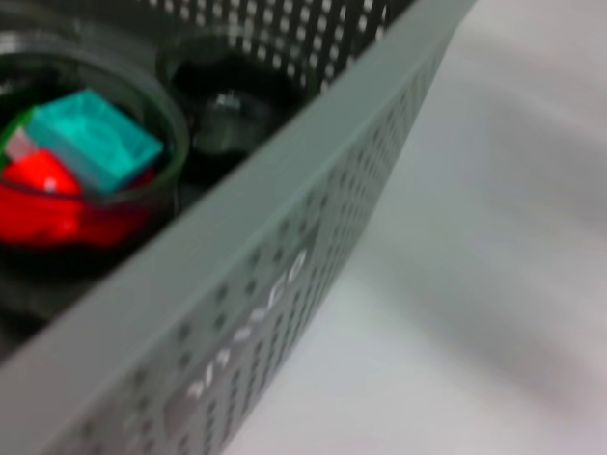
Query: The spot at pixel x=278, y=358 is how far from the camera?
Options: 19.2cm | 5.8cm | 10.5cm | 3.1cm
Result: 19.2cm
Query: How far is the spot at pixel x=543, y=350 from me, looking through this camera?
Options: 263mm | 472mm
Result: 263mm
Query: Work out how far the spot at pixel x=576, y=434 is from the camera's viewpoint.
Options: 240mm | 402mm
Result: 240mm
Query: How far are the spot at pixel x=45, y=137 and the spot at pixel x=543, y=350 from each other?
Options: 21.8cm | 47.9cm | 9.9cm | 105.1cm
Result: 21.8cm
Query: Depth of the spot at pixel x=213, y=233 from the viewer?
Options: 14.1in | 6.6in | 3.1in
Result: 3.1in
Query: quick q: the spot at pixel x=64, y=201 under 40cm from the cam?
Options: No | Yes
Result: Yes
